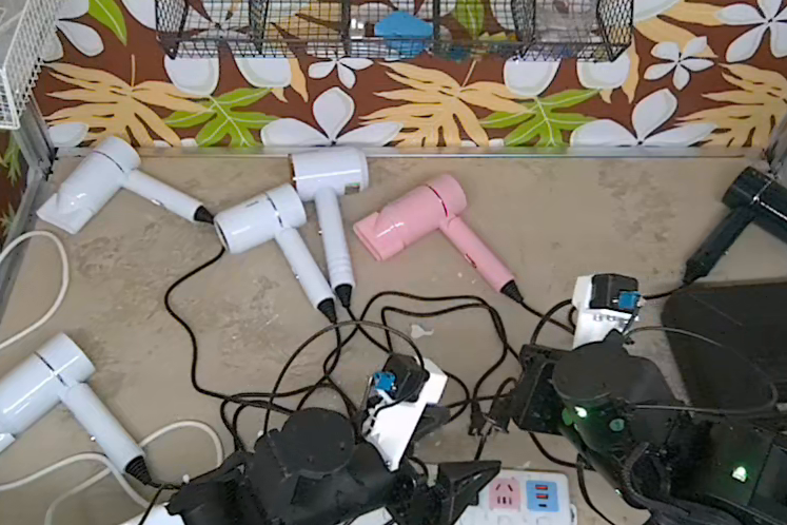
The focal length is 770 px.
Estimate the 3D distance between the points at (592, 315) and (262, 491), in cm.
30.5
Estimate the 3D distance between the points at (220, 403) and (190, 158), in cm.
45.4
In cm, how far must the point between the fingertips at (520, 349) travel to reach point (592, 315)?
11.0
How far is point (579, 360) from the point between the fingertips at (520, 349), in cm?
19.2
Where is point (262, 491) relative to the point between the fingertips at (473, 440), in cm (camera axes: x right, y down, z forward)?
-17.7, -0.1, -14.5
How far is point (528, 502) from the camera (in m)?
0.853
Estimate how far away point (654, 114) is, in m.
1.215
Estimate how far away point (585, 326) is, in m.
0.647
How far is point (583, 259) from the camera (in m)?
1.104
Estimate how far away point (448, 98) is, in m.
1.189
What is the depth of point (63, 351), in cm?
94.3
